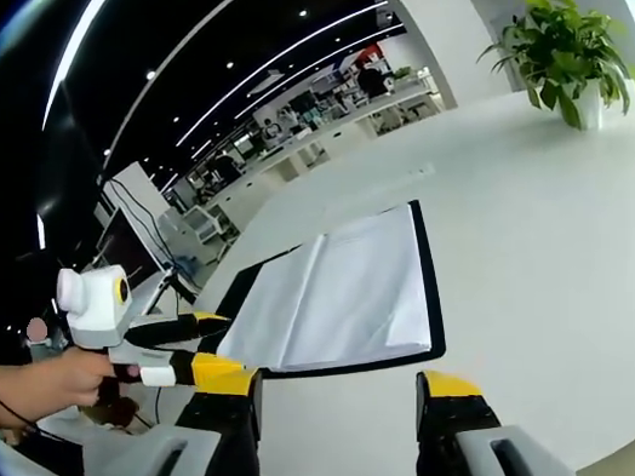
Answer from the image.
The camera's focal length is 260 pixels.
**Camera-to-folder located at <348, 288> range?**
approx. 13.7 inches

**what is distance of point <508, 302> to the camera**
approx. 7.8 inches

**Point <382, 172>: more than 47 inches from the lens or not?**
no

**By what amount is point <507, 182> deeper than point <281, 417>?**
approx. 4.0 inches

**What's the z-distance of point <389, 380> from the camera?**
approx. 8.4 inches

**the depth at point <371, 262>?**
approx. 14.5 inches

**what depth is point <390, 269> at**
approx. 13.1 inches

